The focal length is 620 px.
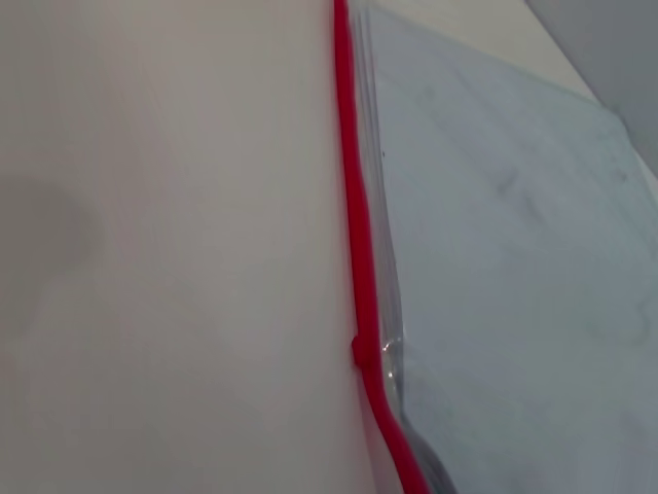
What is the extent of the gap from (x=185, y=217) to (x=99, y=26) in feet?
0.297

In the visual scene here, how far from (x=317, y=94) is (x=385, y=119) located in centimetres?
4.0

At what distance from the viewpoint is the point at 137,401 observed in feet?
0.612

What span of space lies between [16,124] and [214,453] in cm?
12.7

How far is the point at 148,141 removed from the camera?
9.22 inches

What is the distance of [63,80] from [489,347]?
0.659 feet

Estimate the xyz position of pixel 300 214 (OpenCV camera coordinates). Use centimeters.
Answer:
(-1.4, -1.4, 25.1)

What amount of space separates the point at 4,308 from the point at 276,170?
115mm

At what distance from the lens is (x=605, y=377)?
299mm

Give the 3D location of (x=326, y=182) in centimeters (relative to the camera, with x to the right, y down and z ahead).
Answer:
(-0.4, -2.8, 26.7)

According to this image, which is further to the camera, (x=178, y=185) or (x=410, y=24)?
(x=410, y=24)

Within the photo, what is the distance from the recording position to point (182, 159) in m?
0.238

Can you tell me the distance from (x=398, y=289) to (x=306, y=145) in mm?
75

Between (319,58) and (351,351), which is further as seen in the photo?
(319,58)

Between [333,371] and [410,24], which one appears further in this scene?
[410,24]

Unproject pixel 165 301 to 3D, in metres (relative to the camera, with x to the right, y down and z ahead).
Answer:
(-0.056, 0.017, 0.206)

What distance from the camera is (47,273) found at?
0.629 feet

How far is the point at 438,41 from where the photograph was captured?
1.245ft

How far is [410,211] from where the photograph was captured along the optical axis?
29.1 cm

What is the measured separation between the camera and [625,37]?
428 millimetres

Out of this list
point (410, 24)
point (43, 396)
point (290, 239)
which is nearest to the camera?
point (43, 396)

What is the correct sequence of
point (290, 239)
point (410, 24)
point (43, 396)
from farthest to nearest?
point (410, 24) > point (290, 239) > point (43, 396)

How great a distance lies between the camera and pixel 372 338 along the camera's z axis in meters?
0.240
